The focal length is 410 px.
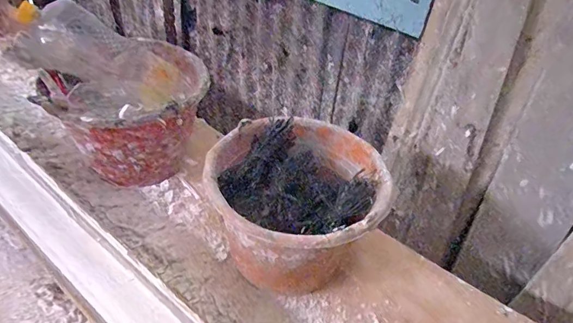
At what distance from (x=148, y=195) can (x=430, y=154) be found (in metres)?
0.57

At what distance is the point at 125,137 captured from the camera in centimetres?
67.1

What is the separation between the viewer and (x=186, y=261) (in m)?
0.67

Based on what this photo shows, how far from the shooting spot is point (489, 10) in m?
0.68

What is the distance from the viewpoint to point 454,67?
2.503 feet

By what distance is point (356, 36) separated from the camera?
113.2 centimetres

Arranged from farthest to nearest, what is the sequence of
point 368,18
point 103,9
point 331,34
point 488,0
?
point 103,9, point 331,34, point 368,18, point 488,0

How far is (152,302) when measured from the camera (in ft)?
1.81

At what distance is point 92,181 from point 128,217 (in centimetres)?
10.4

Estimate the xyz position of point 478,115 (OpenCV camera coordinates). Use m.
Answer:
(0.351, -0.083, 0.749)

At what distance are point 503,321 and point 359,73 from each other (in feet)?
2.47

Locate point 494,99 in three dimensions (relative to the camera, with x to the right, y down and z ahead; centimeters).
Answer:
(36.9, -11.0, 72.8)

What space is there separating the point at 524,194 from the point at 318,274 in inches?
16.46

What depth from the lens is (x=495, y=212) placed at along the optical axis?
814 mm

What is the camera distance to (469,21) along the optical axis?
71.3 cm

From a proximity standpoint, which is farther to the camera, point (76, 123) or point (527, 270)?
point (527, 270)

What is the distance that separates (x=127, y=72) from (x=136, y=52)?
53 millimetres

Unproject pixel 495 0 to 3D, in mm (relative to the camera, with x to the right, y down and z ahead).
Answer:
(344, -265, 676)

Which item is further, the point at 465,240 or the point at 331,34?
the point at 331,34

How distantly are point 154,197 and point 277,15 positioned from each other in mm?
706

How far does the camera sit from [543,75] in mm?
669

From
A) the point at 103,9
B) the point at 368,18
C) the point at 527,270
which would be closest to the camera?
the point at 527,270

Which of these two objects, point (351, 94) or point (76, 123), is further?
point (351, 94)
